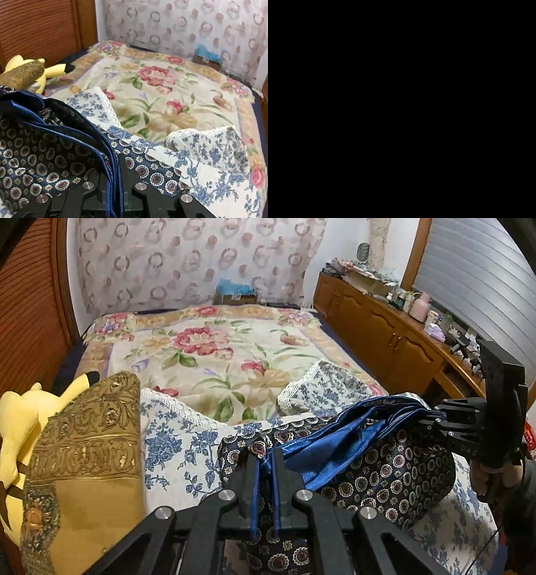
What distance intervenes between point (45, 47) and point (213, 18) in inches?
67.76

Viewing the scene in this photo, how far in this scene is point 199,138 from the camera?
0.549 m

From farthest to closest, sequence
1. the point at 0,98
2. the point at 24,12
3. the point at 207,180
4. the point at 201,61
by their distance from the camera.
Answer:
the point at 201,61 → the point at 24,12 → the point at 207,180 → the point at 0,98

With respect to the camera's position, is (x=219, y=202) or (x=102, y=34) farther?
(x=102, y=34)

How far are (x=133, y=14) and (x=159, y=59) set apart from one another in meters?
1.004

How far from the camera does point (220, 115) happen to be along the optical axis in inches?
27.75

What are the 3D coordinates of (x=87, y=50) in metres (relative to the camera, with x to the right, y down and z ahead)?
(-0.383, -0.512, 1.170)

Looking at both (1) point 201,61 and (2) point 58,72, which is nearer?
(2) point 58,72

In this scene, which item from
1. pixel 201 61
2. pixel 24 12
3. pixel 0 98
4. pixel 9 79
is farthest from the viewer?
pixel 201 61

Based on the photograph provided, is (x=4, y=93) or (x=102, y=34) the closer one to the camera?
(x=4, y=93)

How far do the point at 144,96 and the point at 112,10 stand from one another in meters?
1.649

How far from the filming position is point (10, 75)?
0.880ft

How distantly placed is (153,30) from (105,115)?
5.031ft

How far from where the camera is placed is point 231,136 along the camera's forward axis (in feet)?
1.840

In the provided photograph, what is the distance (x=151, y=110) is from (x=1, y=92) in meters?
0.604

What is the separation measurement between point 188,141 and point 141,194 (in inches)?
20.22

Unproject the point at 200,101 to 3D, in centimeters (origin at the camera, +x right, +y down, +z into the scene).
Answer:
(37.3, -4.3, 77.4)

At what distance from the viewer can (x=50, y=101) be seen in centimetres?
14.2

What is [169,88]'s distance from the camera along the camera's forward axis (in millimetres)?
846

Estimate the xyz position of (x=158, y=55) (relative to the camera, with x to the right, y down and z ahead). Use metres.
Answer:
(0.214, -0.448, 1.185)

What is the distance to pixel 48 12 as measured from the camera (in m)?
0.753

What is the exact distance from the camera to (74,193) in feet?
0.215

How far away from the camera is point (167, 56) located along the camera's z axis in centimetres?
117.5
